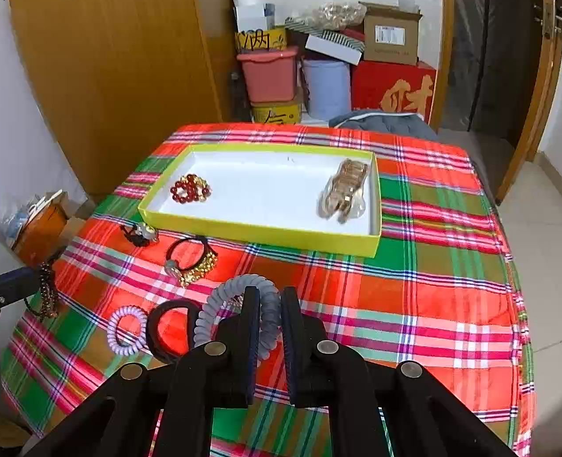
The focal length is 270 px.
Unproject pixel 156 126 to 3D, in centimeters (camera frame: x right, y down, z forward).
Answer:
(-42.7, -35.2, 81.9)

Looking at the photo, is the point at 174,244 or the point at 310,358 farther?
the point at 174,244

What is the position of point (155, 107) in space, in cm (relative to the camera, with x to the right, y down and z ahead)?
(-40.8, -40.0, 76.2)

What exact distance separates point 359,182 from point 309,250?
89mm

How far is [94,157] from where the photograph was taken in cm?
92.1

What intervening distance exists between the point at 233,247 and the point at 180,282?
69mm

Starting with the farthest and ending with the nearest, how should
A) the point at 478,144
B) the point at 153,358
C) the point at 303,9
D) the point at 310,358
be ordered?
the point at 478,144 > the point at 303,9 > the point at 153,358 > the point at 310,358

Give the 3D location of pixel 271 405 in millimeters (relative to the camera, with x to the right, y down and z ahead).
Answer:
(-6, 137, 179)

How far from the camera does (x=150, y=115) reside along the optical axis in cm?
78.3

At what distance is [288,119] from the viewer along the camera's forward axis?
1.01 m

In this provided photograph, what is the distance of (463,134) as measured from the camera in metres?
1.43

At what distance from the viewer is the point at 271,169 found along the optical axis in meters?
0.38

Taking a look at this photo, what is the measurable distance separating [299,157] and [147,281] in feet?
0.84

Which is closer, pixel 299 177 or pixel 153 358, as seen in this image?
pixel 153 358

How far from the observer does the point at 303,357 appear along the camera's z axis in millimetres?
78

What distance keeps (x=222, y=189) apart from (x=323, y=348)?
0.31 meters

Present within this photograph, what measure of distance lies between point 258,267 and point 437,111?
1.35 m

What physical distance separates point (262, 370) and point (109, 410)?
6.54 inches

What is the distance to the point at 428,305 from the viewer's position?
8.70 inches

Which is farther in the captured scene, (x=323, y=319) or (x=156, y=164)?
(x=156, y=164)

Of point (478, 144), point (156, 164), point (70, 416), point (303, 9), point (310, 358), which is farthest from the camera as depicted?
point (478, 144)

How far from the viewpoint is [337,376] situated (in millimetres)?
67

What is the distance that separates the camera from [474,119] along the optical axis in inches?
54.48
